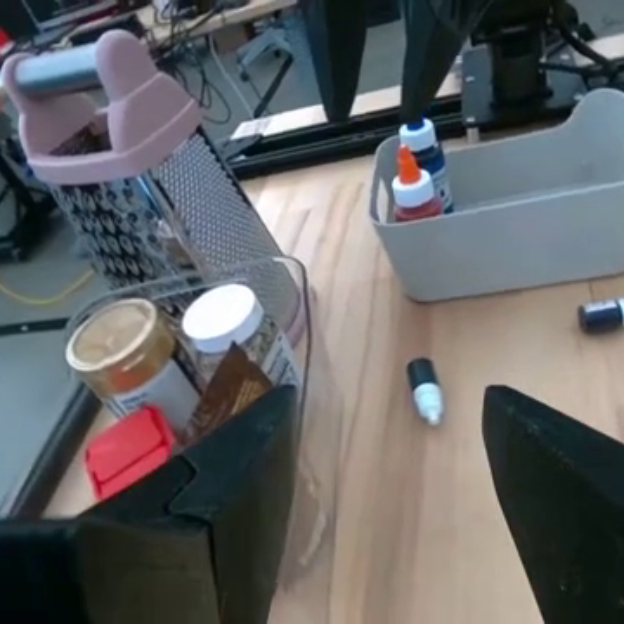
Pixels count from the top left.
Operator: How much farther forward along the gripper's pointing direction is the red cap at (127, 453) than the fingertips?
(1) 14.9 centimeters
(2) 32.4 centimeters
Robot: 1
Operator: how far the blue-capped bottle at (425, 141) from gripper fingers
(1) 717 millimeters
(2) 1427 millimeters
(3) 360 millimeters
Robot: 3
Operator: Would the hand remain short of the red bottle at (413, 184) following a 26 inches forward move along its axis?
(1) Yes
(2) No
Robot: 2
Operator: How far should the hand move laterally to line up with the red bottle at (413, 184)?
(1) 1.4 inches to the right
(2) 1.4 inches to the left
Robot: 1
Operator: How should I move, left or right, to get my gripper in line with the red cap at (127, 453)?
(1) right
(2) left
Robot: 2
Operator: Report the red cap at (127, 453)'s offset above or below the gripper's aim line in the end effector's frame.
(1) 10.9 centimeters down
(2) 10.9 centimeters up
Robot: 1
